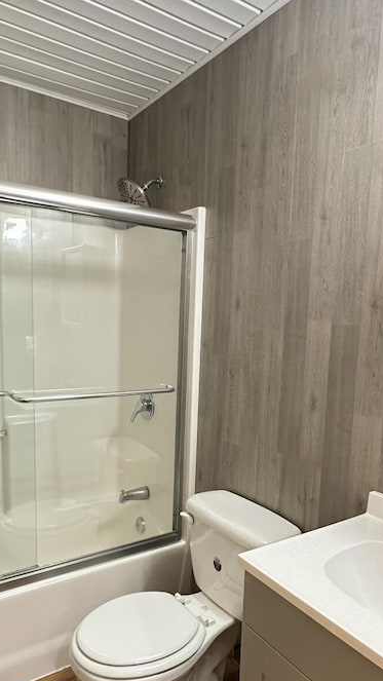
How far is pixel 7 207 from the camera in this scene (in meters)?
1.85

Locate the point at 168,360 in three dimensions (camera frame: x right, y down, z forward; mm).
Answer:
(-96, 94, 2234)

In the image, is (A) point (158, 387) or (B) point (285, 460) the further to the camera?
(A) point (158, 387)

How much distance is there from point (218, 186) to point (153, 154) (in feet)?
1.88

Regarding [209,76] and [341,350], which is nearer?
[341,350]

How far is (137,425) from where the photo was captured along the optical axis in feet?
7.71

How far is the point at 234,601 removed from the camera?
1.62 metres

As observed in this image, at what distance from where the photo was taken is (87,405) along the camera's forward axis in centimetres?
235

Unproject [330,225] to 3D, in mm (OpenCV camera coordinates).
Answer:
(424, -343, 1542)

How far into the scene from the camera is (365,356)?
142cm

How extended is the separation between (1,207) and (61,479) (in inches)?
48.6

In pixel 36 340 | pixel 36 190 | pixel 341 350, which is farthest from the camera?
pixel 36 340

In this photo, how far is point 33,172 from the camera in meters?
2.42

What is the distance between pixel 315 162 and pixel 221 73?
2.23 ft

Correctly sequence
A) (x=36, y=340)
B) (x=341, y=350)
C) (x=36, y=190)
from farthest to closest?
(x=36, y=340)
(x=36, y=190)
(x=341, y=350)

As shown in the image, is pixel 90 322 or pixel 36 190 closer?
pixel 36 190

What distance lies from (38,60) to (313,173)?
51.0 inches

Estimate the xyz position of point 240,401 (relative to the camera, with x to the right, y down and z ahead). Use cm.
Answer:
(19, 24, 190)

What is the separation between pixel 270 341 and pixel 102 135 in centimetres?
150

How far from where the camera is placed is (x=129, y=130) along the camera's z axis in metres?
2.67

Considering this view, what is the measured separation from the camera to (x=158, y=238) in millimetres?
2235

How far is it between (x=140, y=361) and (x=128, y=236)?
56 cm

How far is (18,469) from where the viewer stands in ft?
7.06
